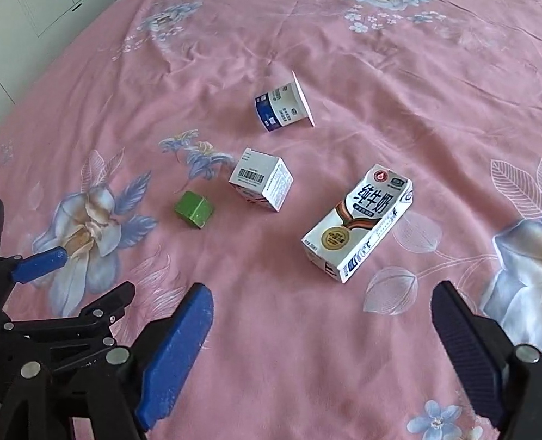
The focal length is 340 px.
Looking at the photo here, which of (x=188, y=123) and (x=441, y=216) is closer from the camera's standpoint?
(x=441, y=216)

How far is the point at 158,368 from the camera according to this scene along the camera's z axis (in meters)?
0.081

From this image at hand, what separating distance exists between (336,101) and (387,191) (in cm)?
19.3

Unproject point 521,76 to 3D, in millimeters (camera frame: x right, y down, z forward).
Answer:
(399, -234, 392)

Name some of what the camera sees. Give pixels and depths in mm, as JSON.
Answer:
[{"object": "milk carton", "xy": [359, 223], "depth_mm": 300}]

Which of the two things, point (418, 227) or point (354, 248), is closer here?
point (354, 248)

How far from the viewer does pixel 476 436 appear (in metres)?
0.196

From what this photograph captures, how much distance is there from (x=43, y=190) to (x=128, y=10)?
2.760 ft

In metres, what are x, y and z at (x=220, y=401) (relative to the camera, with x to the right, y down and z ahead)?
(-0.051, 0.164, 0.271)

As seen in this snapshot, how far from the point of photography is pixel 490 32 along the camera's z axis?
468 mm

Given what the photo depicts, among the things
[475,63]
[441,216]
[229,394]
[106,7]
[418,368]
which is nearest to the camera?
[418,368]

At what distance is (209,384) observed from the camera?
282 mm

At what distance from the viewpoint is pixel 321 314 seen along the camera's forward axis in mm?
296

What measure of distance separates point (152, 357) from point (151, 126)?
481 mm

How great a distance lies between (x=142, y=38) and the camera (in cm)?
74.1

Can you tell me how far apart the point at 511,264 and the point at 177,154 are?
0.430m

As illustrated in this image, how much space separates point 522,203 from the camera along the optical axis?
0.954 ft

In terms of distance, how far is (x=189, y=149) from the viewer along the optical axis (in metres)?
0.444
